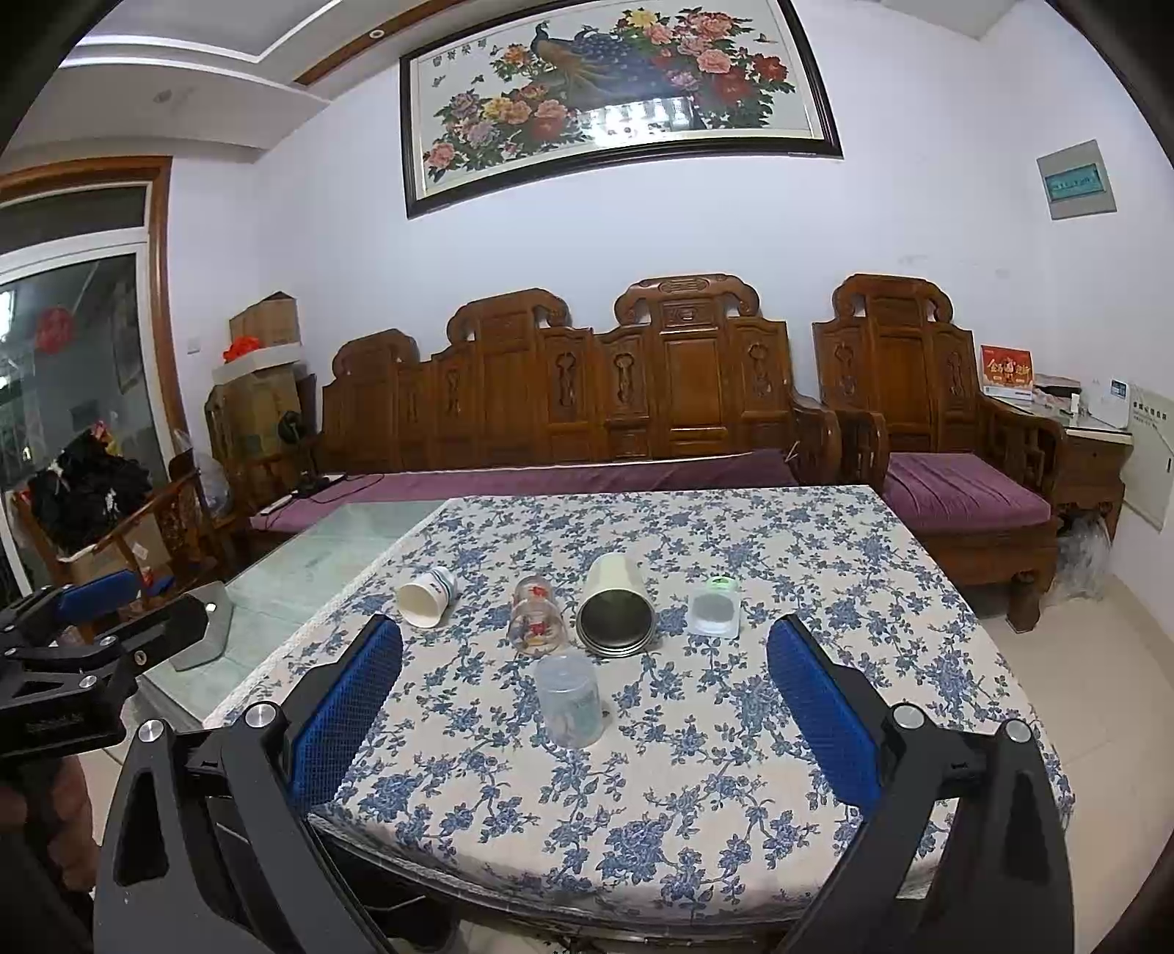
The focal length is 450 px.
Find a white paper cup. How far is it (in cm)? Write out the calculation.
Pixel: (425, 597)
Opposite edges: (416, 576), (441, 617)
Span in the image = sqrt((441 - 416)**2 + (617 - 576)**2) = 48 px
Real span ~ 6.6 cm
Depth = focal length * real span / span in the image = 450 * 6.6 / 48 = 61.9 cm
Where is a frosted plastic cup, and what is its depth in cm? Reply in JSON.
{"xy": [564, 677], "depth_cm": 37.3}
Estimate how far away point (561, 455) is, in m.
1.693
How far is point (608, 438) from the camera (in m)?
1.635
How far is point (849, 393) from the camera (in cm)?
138.7
